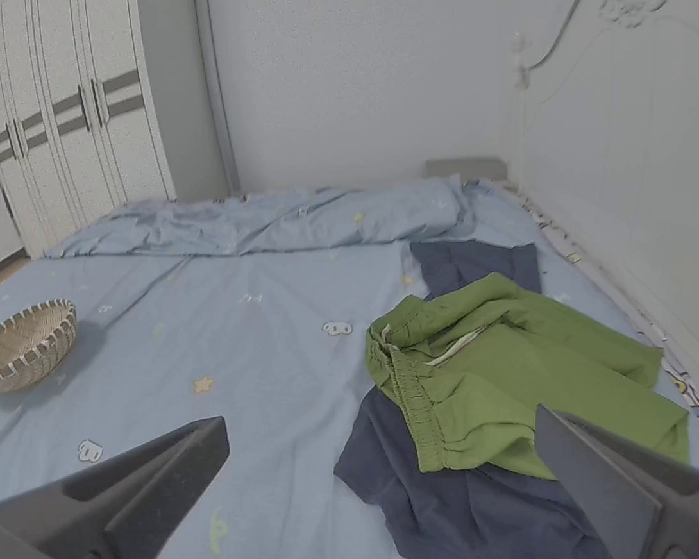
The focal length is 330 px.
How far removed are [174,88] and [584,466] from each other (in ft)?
6.177

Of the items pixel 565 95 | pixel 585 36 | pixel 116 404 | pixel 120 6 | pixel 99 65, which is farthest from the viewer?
pixel 99 65

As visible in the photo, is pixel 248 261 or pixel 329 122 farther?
pixel 329 122

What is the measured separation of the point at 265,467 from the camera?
0.363 meters

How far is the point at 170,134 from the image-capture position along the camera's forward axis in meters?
1.399

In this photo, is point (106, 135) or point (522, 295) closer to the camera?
point (522, 295)

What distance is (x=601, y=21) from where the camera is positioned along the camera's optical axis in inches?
17.57

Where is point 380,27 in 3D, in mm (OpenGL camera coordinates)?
(142, 1266, -1400)

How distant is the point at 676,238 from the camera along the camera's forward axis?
380mm

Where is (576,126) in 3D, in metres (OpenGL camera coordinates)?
(0.555, 0.369, -0.652)

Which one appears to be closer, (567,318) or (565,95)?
(567,318)

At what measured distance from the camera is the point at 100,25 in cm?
107.6

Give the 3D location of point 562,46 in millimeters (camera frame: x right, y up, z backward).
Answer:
(546, 597, -631)

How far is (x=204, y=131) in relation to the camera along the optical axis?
5.484ft

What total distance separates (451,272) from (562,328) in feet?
0.931

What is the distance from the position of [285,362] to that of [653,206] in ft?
2.234

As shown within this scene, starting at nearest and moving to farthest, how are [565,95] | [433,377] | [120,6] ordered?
[433,377] → [565,95] → [120,6]

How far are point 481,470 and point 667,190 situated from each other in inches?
20.36

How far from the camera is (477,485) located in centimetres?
29.5

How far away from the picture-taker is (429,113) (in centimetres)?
159.3

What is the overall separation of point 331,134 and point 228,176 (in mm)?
690

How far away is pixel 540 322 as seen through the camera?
430mm

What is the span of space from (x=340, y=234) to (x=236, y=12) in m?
1.552
